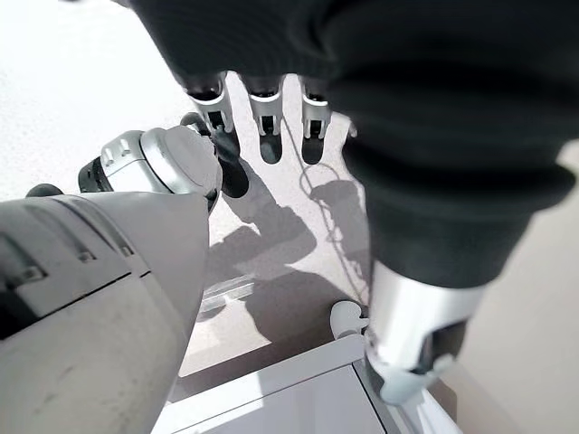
Camera-wise, the spot at <564, 216> or the spot at <159, 62>, which is closer?
spot at <564, 216>
depth of the spot at <226, 357> relative to the spot at <235, 409>, how much more
Measure in centimeters. Number only.
20.3
For the spot at <342, 208> and the spot at <562, 295>, whose distance to the camera is larger?
spot at <342, 208>
Depth estimate for the spot at <304, 296>, please. Measure in centimeters. Number only.
77.1
How far apart are the spot at <564, 216> and the spot at <226, 357> in real space, point to point? Measure in centimeters. Number only.
79.0
